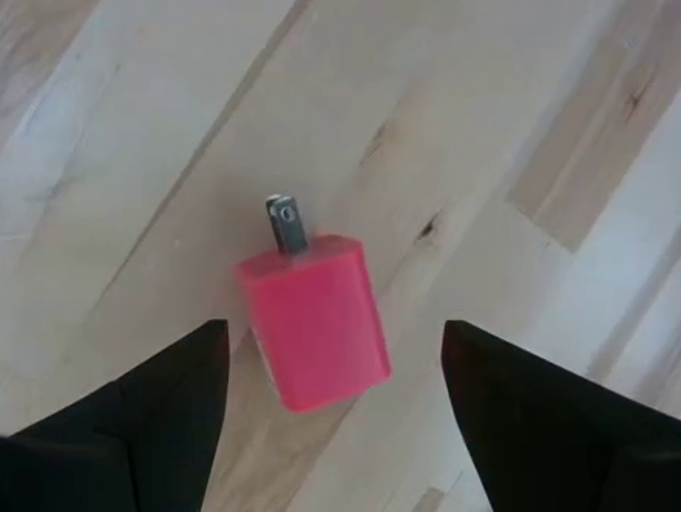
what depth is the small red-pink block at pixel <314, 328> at 13.0 cm
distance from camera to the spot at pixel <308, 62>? 15.1 cm
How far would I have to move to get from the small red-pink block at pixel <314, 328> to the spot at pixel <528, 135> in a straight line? 10.6 cm
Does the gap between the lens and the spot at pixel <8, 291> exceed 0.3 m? no
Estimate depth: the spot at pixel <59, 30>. 12.9 cm
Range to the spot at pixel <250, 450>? 16.3 cm
